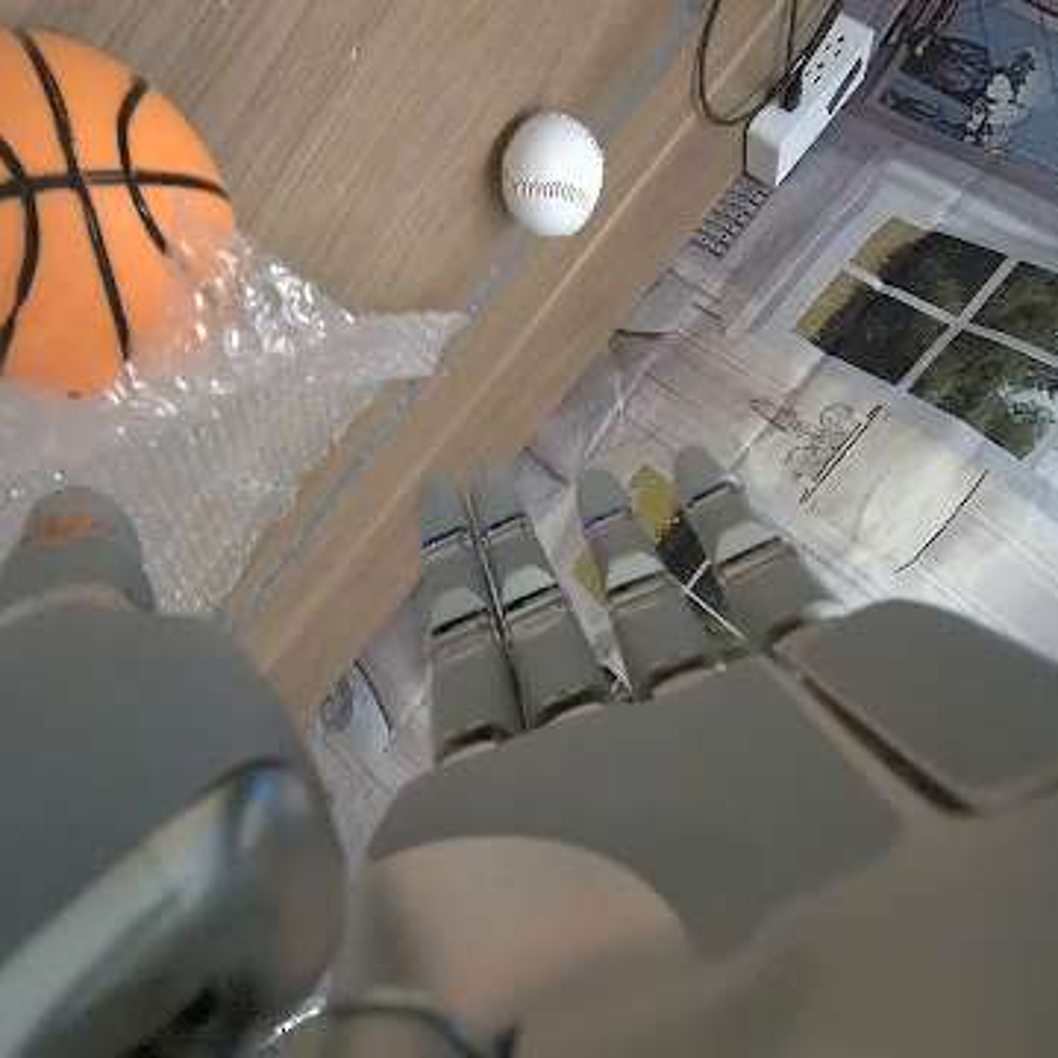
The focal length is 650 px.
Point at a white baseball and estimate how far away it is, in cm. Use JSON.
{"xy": [553, 171], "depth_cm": 45.0}
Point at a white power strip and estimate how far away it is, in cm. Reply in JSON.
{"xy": [809, 86], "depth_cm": 68.1}
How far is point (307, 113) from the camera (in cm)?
34.4
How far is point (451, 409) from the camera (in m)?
0.626
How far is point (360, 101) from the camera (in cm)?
36.2
